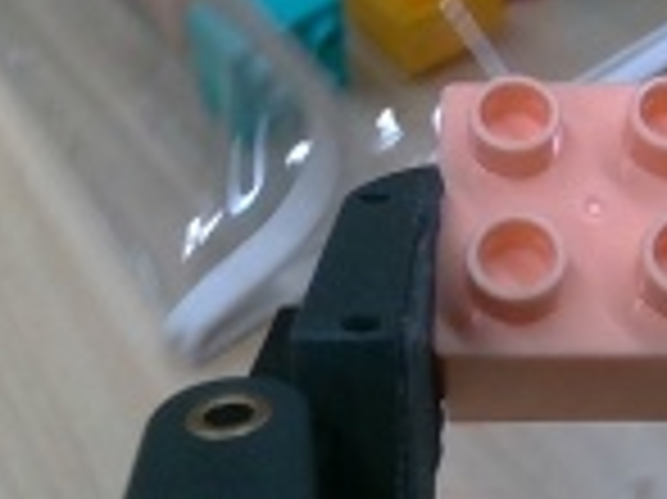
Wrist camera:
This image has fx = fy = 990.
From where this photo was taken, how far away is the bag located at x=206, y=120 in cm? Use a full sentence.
The distance between the lens and the bag located at x=206, y=120 is 25 cm.

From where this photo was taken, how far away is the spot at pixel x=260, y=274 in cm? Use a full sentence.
The distance between the lens and the spot at pixel x=260, y=274 is 20 cm.

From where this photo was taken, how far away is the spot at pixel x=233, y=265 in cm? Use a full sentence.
The distance between the lens and the spot at pixel x=233, y=265 is 21 cm.

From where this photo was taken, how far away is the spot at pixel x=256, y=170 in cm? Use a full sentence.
The distance between the lens and the spot at pixel x=256, y=170 is 24 cm.

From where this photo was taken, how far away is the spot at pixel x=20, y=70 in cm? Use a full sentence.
The distance between the lens and the spot at pixel x=20, y=70 is 27 cm.

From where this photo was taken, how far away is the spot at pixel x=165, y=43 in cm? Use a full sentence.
The distance between the lens and the spot at pixel x=165, y=43 is 27 cm.

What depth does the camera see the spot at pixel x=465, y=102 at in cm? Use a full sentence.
The scene depth at the spot at pixel x=465, y=102 is 11 cm.

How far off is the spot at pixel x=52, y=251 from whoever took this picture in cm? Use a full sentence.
Judging by eye, the spot at pixel x=52, y=251 is 23 cm from the camera.

